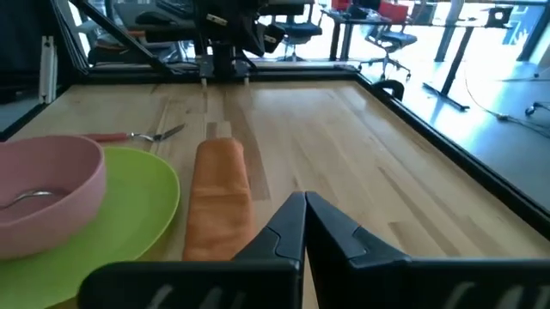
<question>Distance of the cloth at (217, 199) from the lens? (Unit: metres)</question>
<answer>0.341</answer>
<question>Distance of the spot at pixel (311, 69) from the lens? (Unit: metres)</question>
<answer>0.813</answer>
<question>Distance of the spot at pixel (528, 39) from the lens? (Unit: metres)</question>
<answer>4.094</answer>
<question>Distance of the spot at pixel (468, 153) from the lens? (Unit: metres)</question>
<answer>0.472</answer>
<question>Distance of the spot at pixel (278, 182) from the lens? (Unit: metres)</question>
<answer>0.407</answer>
